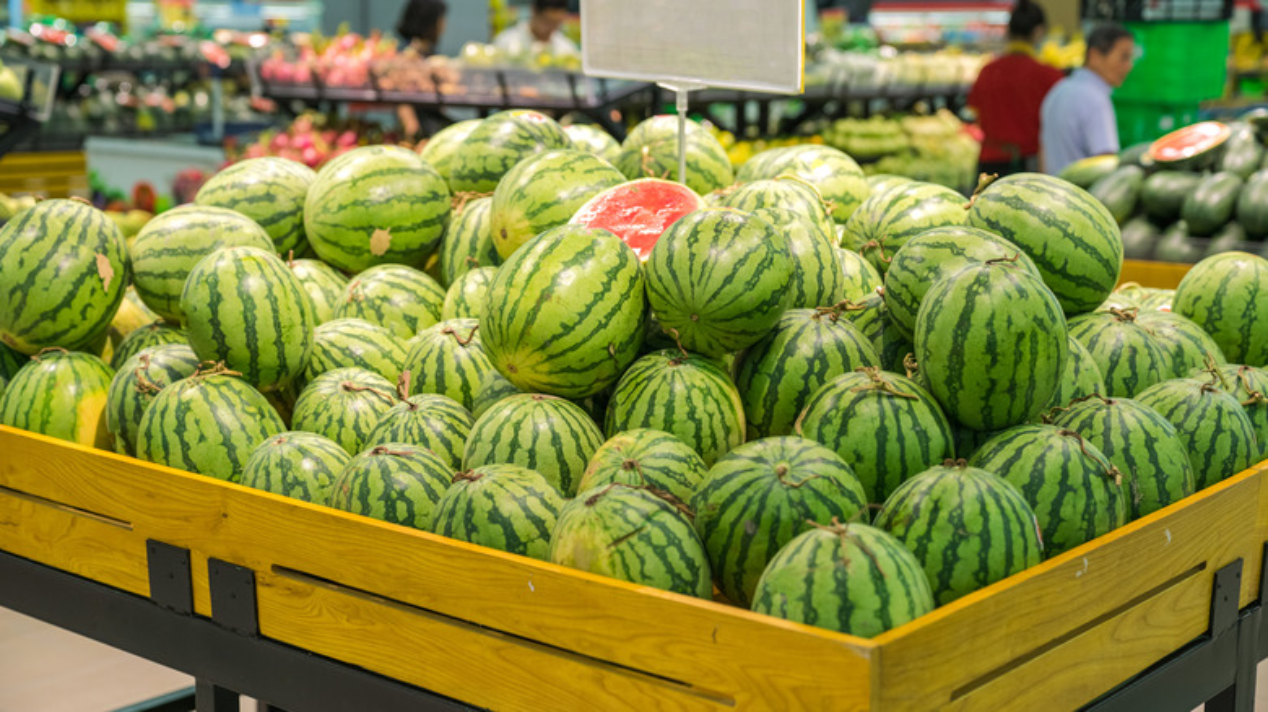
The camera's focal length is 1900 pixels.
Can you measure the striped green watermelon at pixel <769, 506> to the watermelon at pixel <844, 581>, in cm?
~21.8cm
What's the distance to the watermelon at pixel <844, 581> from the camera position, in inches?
Looks like 92.8in.
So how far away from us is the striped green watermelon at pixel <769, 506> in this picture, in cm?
Depth: 254.5cm.
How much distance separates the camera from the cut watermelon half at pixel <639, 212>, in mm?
Its depth is about 3233mm.
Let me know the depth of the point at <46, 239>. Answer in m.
That's 3.270m.
